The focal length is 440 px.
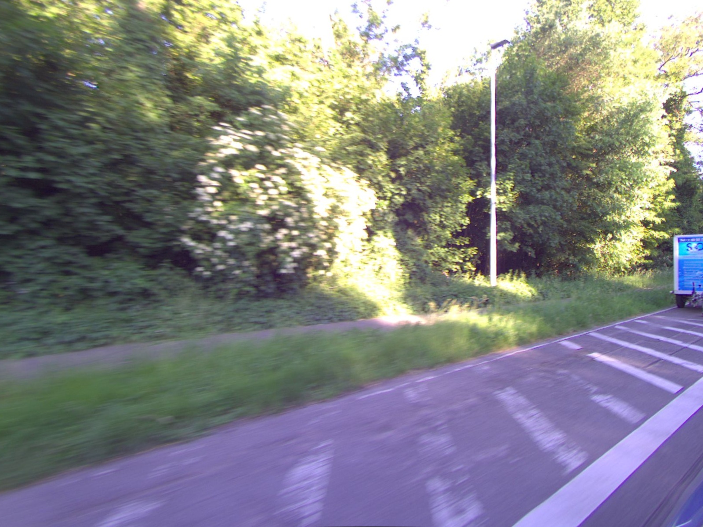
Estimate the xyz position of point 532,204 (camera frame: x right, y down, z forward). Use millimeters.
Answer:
(7937, -2495, 18709)

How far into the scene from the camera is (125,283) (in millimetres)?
7861

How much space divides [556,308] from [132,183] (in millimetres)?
8831

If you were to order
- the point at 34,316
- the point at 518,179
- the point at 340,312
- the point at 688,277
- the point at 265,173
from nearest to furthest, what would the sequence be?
the point at 34,316 < the point at 265,173 < the point at 340,312 < the point at 688,277 < the point at 518,179

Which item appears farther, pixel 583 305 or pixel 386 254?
pixel 386 254

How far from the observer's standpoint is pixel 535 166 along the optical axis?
19.6 metres

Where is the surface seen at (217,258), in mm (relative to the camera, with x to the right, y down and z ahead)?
(-2642, -86, 8737)

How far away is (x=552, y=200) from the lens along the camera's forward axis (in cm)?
1893

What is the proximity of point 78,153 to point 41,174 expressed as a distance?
817 mm

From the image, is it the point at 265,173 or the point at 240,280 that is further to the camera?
the point at 240,280

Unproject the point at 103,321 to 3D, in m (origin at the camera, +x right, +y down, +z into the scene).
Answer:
(-4.09, 0.92, 7.42)

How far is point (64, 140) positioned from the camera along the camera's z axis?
23.9ft

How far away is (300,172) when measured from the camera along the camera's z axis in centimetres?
924

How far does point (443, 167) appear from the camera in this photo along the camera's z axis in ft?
52.3

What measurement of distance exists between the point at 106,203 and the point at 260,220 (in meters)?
2.84

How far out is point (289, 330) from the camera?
881 cm

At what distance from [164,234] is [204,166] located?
60.2 inches

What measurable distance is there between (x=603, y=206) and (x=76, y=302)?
872 inches

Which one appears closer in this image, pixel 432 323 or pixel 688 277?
pixel 432 323

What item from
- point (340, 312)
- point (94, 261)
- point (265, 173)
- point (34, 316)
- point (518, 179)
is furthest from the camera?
point (518, 179)

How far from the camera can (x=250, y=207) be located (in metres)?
9.06

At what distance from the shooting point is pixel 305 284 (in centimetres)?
1089

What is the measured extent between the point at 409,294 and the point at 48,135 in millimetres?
8767
